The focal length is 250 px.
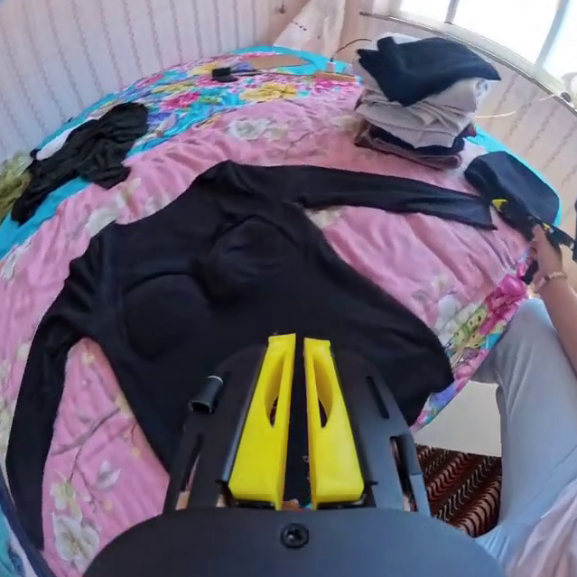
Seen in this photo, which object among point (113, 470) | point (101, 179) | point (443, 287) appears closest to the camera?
point (113, 470)

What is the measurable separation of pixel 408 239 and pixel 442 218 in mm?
121

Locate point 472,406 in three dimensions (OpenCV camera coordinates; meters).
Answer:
(0.776, 0.463, 0.807)

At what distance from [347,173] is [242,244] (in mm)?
291

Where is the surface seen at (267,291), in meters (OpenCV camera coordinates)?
(-0.031, 0.003, 0.378)

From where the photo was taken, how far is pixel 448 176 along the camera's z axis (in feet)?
1.833

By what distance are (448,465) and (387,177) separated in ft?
2.301

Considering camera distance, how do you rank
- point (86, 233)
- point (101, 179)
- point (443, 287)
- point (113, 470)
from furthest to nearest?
point (101, 179) → point (86, 233) → point (443, 287) → point (113, 470)

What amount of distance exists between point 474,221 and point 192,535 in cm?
65.3

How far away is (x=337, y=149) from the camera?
0.595 m

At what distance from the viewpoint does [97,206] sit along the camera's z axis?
0.519m

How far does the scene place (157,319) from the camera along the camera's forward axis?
13.89 inches

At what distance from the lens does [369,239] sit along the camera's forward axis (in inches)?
17.21

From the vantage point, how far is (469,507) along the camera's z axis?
0.868ft

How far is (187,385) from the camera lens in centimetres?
31.4

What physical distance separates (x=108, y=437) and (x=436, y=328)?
0.537 meters

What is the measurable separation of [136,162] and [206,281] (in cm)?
48.4

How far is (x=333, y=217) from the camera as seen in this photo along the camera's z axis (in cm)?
46.2

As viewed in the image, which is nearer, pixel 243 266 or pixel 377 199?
pixel 243 266

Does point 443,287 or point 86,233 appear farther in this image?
point 86,233

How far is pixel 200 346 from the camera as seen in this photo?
1.116 ft

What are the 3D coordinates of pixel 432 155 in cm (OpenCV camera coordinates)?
(35.0, -35.0, 54.2)

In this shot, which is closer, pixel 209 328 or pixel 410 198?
pixel 209 328
